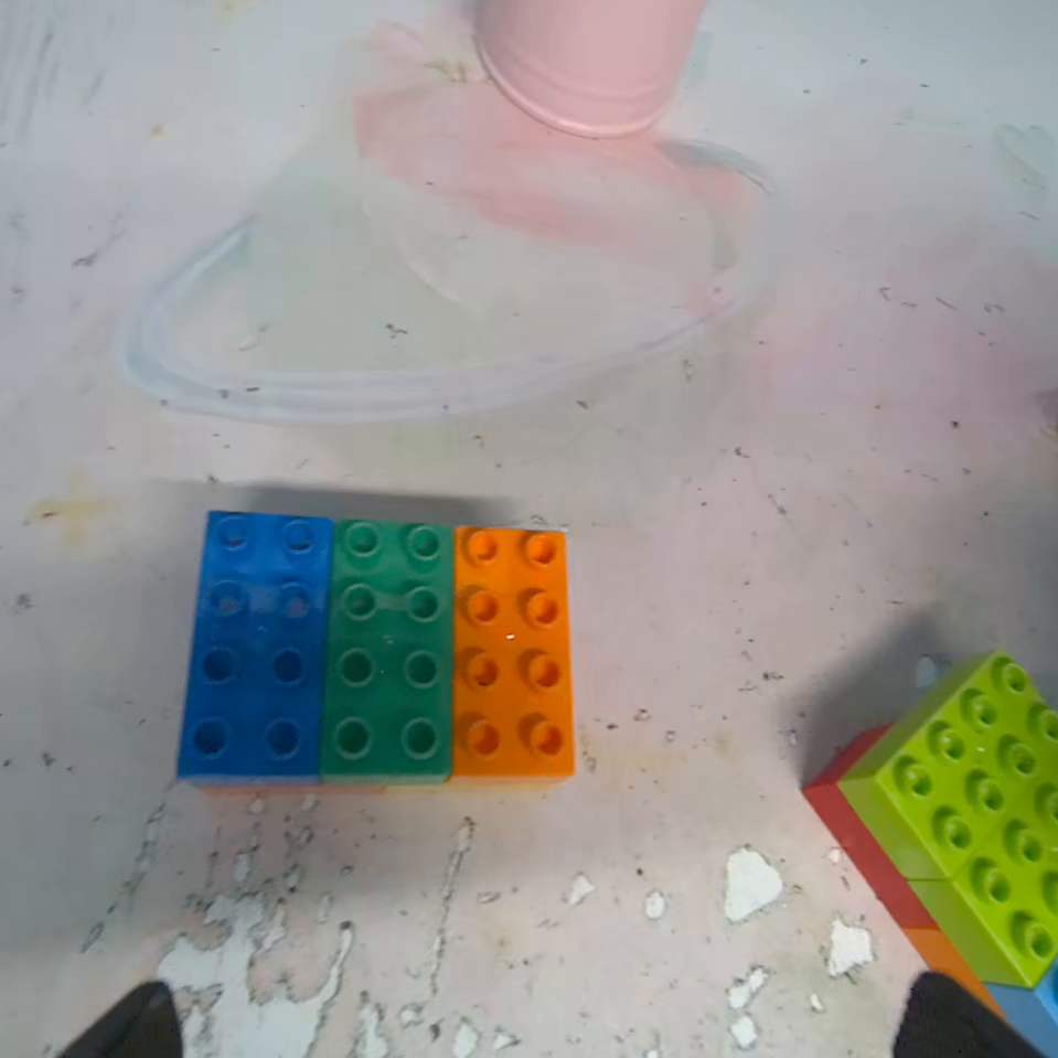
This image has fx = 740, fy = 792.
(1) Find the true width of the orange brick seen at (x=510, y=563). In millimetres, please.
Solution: 30 millimetres
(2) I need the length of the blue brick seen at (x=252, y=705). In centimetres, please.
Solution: 6.4 centimetres
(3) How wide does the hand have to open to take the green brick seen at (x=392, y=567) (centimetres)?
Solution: 3.2 centimetres
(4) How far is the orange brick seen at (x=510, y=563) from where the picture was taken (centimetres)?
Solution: 20.6 centimetres
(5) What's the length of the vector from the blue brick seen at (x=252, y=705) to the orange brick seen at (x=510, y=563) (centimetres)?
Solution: 7.4 centimetres
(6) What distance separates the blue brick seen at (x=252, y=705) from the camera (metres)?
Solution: 0.180 metres
